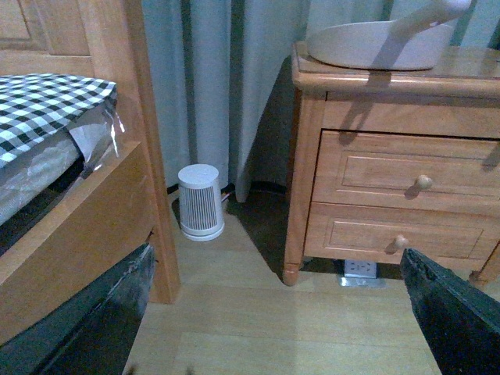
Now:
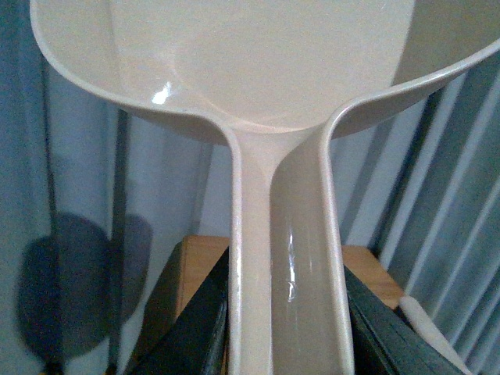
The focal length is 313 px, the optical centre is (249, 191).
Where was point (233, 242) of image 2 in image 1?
moved
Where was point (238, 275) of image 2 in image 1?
moved
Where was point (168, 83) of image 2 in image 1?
out of view
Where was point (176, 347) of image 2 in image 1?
on the gripper
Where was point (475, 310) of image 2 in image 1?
out of view
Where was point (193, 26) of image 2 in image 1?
out of view
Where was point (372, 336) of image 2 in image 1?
on the gripper
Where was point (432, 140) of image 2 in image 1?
out of view
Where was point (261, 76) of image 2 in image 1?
out of view
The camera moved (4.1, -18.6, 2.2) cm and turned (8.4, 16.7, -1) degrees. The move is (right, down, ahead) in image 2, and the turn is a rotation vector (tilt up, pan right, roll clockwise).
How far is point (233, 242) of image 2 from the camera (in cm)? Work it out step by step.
Same point in image 1: it moved, so can't triangulate
Estimated depth ≈ 7.8 cm
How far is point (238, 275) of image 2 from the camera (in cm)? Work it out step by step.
Same point in image 1: it moved, so can't triangulate
Estimated depth ≈ 7.5 cm
